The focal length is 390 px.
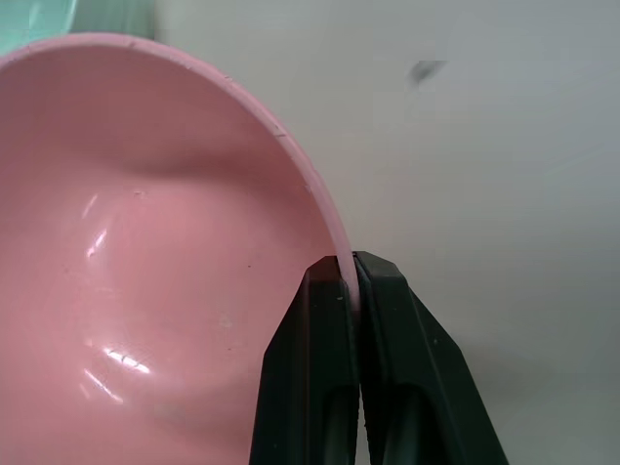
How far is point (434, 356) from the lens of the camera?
6.3 cm

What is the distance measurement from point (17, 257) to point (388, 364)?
13.6 centimetres

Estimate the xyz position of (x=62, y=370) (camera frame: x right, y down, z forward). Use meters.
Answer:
(-0.091, 0.051, 0.140)

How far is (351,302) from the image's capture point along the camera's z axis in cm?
7.7

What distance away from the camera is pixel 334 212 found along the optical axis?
0.262ft

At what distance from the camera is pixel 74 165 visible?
12.5 cm

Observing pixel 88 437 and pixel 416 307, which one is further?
pixel 88 437

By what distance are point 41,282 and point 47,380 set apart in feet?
0.116

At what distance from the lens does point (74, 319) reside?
0.142 meters

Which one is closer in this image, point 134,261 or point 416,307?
point 416,307

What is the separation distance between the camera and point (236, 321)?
0.128 meters

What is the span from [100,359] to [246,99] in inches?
4.70

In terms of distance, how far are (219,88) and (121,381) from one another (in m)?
0.118

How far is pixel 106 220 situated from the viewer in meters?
0.138

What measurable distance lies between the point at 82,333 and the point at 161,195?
0.202 feet

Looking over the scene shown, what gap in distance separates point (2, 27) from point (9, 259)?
17.3 cm

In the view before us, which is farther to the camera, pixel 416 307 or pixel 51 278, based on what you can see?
pixel 51 278

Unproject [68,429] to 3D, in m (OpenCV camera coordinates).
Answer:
(-0.085, 0.070, 0.135)

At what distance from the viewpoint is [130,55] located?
0.078 metres

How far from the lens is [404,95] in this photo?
146 millimetres

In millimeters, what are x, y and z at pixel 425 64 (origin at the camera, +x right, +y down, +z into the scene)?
(43, -62, 143)
